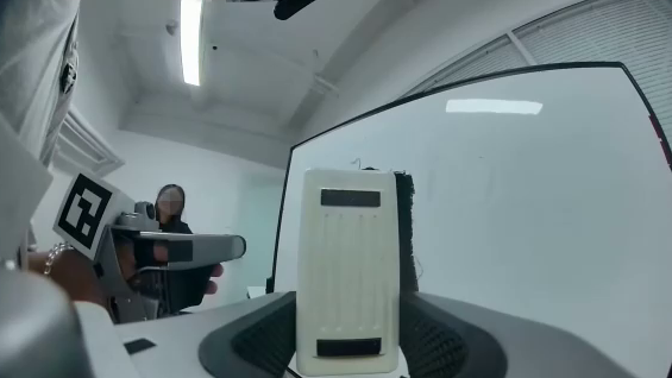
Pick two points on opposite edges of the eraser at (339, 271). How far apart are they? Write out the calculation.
Physical size: about 5.3 cm
Endpoints: (298, 271), (400, 273)
Size in the image = sqrt((400 - 298)^2 + (273 - 271)^2) = 102 px
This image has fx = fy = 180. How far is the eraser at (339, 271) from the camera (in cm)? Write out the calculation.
Distance from the camera = focal length * physical size / size in the image = 180 * 5.3 / 102 = 9.4 cm
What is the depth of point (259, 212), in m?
2.504
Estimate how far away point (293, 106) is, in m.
2.543
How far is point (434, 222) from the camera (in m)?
0.353
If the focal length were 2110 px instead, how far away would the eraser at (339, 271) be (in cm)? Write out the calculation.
Distance from the camera = focal length * physical size / size in the image = 2110 * 5.3 / 102 = 109.6 cm
